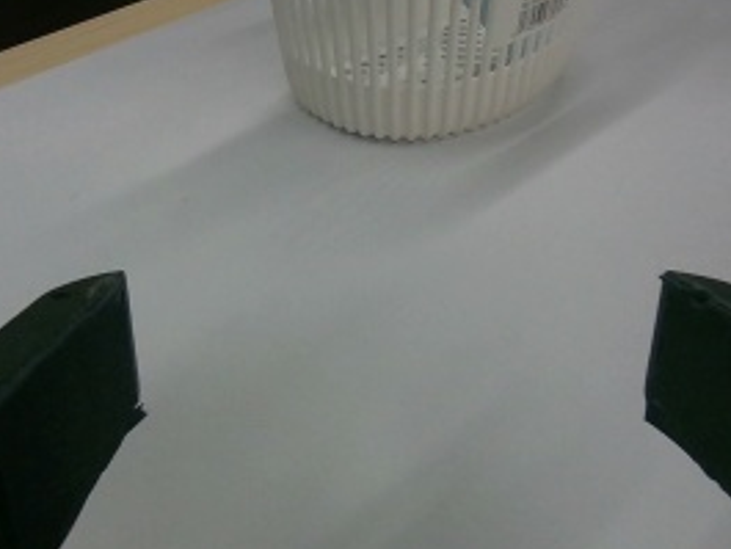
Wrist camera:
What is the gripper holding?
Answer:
The gripper isn't holding anything.
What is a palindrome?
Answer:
A palindrome is a word or phrase that reads the same forwards and backwards.
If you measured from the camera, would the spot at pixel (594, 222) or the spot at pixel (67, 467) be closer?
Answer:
The spot at pixel (67, 467)
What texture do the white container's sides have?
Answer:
Vertical ridges
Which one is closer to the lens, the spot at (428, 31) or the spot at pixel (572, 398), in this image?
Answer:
The spot at pixel (572, 398)
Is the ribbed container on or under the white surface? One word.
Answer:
On
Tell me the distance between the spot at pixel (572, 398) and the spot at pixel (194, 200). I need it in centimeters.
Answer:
17.3 cm
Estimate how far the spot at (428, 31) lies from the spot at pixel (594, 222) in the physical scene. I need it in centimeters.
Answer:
10.3 cm
